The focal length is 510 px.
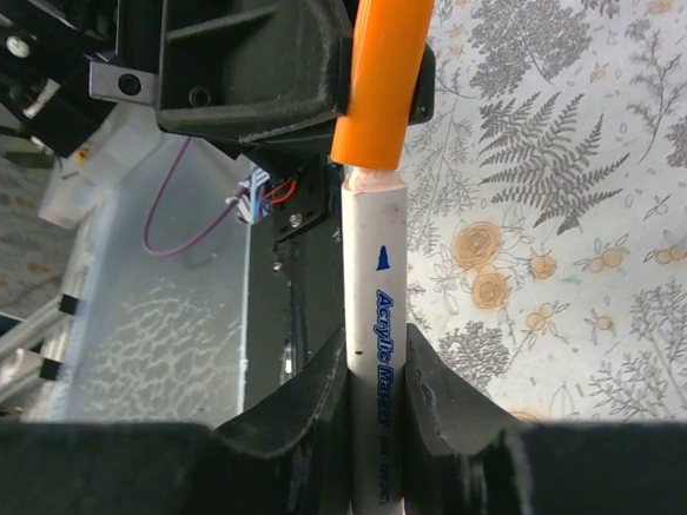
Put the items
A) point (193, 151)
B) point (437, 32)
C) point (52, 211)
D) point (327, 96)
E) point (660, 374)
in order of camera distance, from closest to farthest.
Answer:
point (327, 96) < point (660, 374) < point (437, 32) < point (193, 151) < point (52, 211)

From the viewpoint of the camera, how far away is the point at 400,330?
106 mm

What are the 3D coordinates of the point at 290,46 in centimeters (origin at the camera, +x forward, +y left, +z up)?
(10.2, 1.0, 4.2)

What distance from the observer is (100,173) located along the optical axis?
918 millimetres

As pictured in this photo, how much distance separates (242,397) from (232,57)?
0.378m

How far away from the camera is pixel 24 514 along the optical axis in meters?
0.032

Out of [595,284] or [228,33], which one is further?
[595,284]

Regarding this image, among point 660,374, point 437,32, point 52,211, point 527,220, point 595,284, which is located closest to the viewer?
point 660,374

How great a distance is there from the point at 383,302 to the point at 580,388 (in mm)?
230

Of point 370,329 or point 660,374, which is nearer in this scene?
point 370,329

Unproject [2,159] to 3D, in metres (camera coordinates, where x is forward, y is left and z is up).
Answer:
(2.343, 1.488, 0.428)

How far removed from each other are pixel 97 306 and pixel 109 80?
2.235ft

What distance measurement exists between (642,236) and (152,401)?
49.3 cm

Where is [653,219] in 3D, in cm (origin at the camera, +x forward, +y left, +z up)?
(29.9, -19.1, 2.3)

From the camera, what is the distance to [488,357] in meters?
0.329

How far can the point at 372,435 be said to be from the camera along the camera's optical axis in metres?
0.108

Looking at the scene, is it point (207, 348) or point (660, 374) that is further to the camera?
point (207, 348)

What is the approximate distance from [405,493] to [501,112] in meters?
0.375

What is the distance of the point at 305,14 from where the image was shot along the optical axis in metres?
0.096

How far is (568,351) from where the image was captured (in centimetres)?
29.7

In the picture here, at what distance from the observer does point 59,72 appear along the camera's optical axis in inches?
51.11

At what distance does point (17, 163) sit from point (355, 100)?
2.747 metres

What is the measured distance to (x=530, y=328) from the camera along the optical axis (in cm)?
31.9
